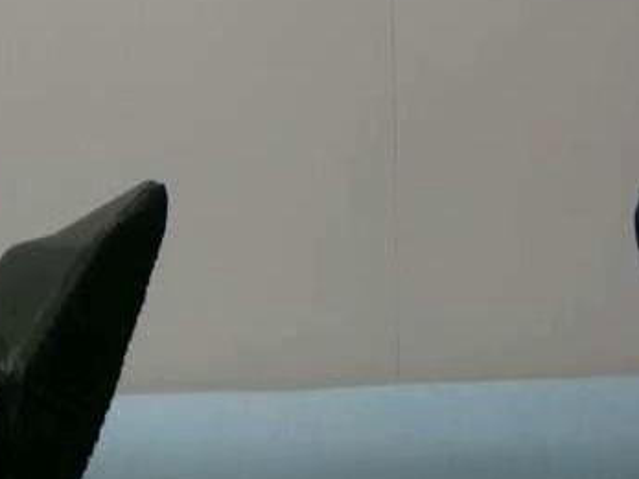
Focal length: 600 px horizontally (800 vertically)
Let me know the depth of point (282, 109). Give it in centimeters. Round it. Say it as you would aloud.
sixty-nine centimetres
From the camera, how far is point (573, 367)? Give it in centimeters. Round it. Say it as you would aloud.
sixty-nine centimetres
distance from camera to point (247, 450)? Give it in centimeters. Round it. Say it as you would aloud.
sixty-two centimetres
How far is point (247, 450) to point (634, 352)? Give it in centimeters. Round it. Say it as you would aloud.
forty-four centimetres
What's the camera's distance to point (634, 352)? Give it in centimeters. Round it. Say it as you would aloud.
sixty-seven centimetres
